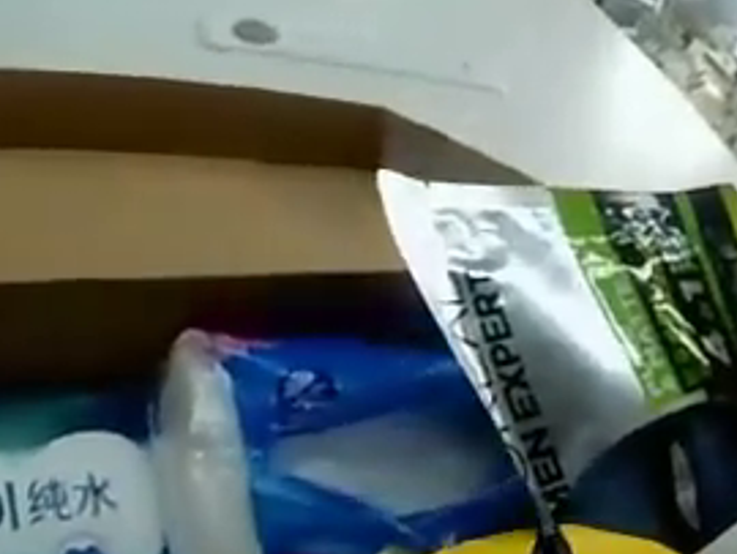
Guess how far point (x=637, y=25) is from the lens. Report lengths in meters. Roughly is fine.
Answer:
3.41m
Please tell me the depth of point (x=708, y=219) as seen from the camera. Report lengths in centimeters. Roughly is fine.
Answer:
18cm
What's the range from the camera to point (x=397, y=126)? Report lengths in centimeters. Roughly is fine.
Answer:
33cm
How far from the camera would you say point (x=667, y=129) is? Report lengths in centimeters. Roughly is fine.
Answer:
66cm
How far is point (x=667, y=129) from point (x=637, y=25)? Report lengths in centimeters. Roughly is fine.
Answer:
346cm
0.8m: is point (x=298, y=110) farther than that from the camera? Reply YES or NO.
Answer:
NO
